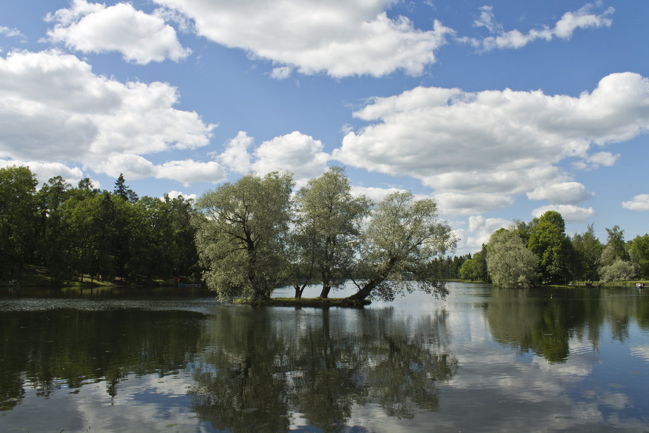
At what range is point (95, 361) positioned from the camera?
15.7m

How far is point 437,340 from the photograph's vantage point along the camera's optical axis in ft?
72.3

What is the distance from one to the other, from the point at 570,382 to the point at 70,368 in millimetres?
16859

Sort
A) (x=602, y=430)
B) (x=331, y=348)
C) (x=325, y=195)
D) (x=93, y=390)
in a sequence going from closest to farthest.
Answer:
(x=602, y=430) → (x=93, y=390) → (x=331, y=348) → (x=325, y=195)

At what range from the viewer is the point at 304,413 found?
10273 millimetres

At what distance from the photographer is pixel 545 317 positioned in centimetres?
3403

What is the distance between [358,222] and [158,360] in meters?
34.1

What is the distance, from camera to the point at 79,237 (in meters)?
76.9

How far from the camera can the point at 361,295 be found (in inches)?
1850

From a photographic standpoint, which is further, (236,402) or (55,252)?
(55,252)

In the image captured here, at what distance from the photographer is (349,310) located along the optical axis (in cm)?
4172

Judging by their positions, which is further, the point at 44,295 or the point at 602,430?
the point at 44,295

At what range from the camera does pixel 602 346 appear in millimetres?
20125

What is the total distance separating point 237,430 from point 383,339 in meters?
14.4

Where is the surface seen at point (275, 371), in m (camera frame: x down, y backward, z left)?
(5.42, -14.64, 1.72)

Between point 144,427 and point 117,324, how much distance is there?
20194 mm

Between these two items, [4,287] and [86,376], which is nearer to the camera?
[86,376]

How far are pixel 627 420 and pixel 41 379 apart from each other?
1638 centimetres

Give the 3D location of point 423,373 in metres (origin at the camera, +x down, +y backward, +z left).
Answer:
(5.46, -14.55, -3.46)

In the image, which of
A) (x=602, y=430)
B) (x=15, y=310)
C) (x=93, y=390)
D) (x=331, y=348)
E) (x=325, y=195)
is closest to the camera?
(x=602, y=430)

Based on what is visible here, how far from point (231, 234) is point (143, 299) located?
16372mm

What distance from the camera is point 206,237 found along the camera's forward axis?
4594 cm

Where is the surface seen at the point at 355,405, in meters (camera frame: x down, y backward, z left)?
(4.93, -10.89, -0.81)
